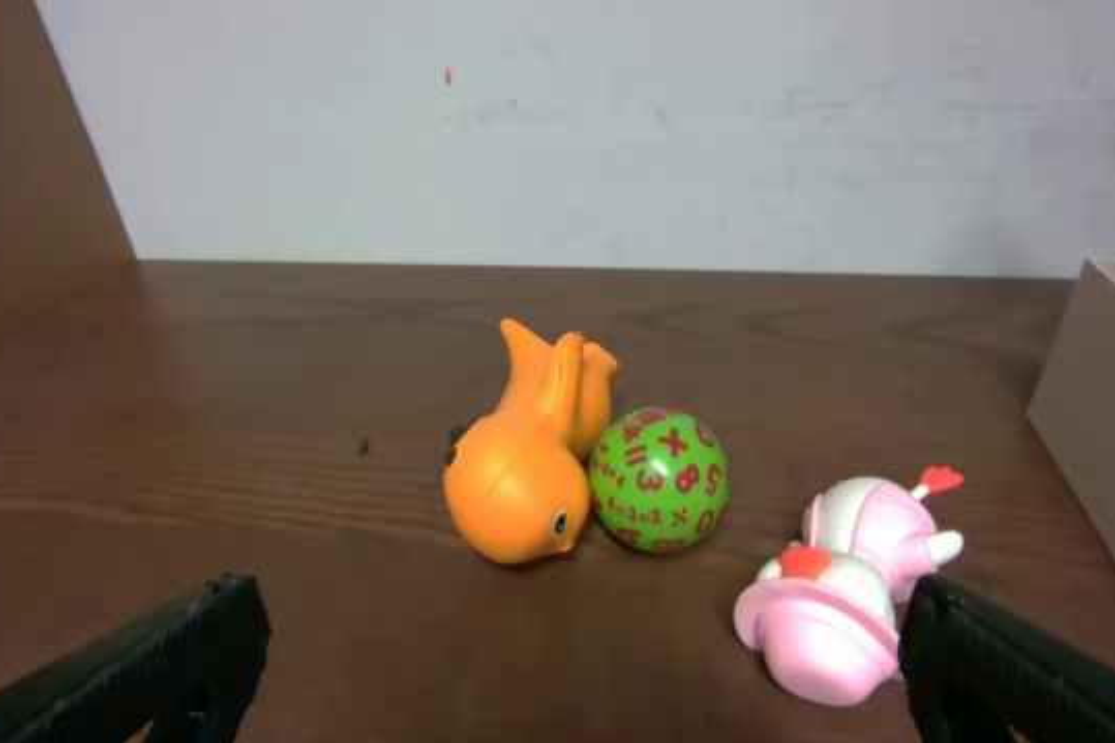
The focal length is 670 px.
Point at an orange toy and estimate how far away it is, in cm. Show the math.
Location: (514, 479)
Endpoints: (461, 430), (582, 457)
Apparent span = √((582 − 461)² + (457 − 430)²) = 124 px
True span ≈ 5.9 cm
Distance from the camera = focal length × true span ÷ apparent span = 670 × 5.9 ÷ 124 = 31.9 cm
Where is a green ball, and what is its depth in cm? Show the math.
Location: (656, 462)
Endpoints: (658, 408), (658, 551)
Apparent span = 551 − 408 = 143 px
True span ≈ 6.5 cm
Distance from the camera = focal length × true span ÷ apparent span = 670 × 6.5 ÷ 143 = 30.5 cm
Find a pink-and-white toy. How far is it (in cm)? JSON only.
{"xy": [811, 613], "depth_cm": 24.5}
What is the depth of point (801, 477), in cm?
37.3
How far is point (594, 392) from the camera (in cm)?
36.6
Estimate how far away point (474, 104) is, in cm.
57.9
